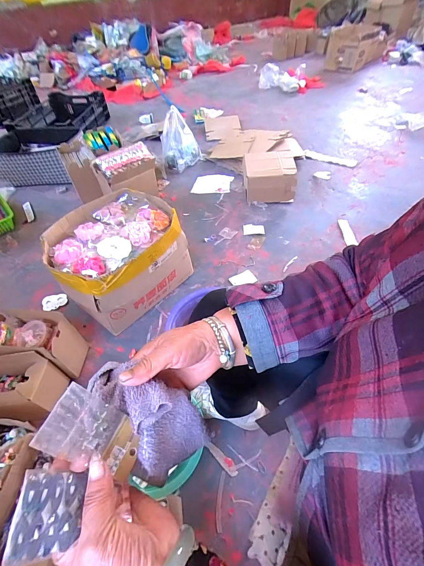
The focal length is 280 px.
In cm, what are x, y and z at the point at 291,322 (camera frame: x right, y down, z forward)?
(9.0, 4.5, 32.1)

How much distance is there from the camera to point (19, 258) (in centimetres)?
122.2

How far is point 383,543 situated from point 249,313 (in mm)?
202

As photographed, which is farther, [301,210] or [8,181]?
[8,181]

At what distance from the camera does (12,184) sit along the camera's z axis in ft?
5.502

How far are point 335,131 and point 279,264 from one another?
1.360 m

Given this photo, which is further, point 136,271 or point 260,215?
point 260,215

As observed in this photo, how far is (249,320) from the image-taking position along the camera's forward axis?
317 millimetres

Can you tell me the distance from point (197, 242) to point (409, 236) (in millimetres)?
1022

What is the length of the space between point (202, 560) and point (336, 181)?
5.231ft

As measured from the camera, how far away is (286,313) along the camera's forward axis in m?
0.320

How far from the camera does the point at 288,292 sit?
338 mm

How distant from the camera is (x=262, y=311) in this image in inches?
12.63

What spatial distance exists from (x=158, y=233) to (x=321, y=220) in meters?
0.778

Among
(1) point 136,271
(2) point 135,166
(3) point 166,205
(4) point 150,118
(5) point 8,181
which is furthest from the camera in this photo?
(4) point 150,118

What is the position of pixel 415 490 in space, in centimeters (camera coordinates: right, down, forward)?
(11.5, 11.7, 16.0)

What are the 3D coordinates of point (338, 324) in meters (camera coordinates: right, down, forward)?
(0.147, 0.049, 0.329)

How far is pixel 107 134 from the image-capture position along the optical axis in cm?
152.9

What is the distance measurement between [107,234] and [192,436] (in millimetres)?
705

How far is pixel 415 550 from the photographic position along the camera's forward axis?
0.149 meters

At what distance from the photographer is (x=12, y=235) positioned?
4.388 feet

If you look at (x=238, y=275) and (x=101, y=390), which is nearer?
(x=101, y=390)

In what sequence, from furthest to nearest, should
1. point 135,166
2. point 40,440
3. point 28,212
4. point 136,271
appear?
point 28,212 → point 135,166 → point 136,271 → point 40,440
